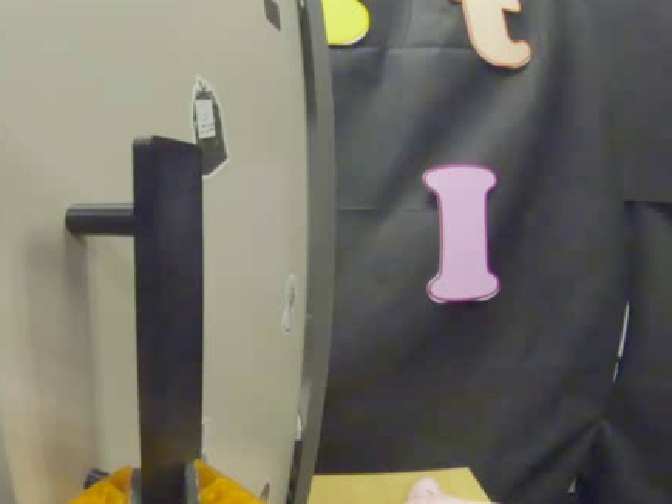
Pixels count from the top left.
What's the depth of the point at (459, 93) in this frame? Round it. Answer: About 36 inches.
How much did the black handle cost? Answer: The photo can't show what the handle cost.
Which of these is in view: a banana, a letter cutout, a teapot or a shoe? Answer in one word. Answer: Letter
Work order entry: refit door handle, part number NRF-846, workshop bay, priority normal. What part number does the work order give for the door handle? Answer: NRF-846
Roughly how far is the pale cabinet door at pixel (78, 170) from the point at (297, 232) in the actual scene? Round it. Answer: About 10 inches.
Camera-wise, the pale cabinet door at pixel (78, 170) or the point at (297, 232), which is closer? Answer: The pale cabinet door at pixel (78, 170).
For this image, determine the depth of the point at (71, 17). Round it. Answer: About 5 inches.
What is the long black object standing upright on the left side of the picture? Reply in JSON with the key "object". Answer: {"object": "handle"}
